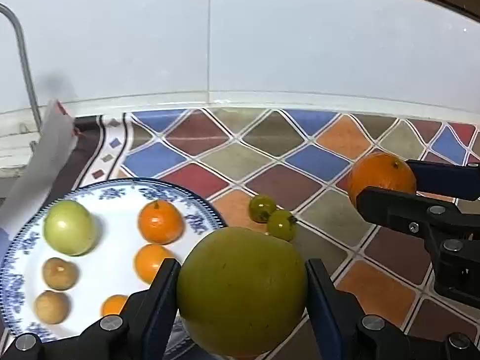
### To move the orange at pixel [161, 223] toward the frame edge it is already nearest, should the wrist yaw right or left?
Right

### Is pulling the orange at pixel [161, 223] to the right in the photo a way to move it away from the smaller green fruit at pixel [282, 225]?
No

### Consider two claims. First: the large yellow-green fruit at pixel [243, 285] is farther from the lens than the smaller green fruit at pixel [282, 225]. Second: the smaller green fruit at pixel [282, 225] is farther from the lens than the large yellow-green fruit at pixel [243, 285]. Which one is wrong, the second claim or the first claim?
The first claim

